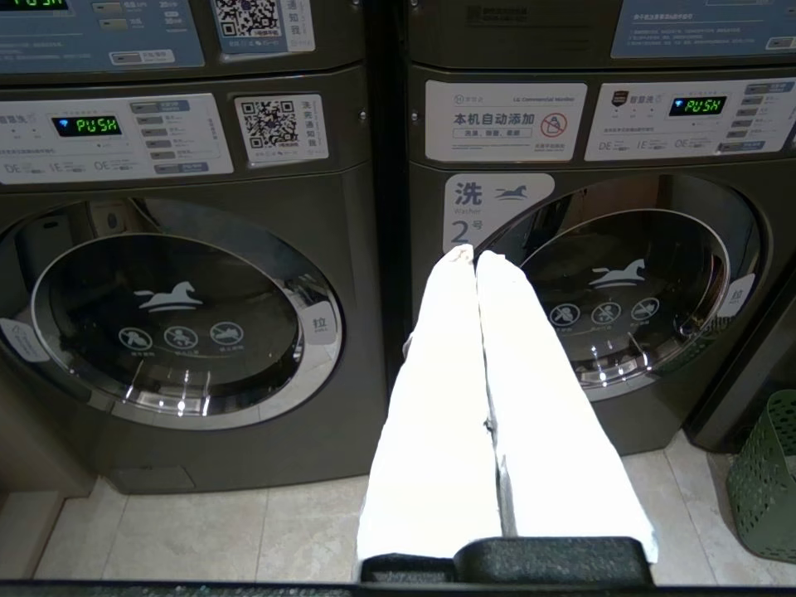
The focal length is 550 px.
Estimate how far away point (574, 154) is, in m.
0.712
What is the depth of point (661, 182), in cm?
76.2
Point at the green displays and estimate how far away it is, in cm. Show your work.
Position in the image: (86, 126)
Endpoints: (55, 127), (119, 125)
Apparent size = √((119 - 55)² + (127 - 125)²) = 64 px
Physical size ≈ 7.2 cm
Depth = focal length × physical size / apparent size = 550 × 7.2 / 64 = 61.9 cm
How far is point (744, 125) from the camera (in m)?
0.703
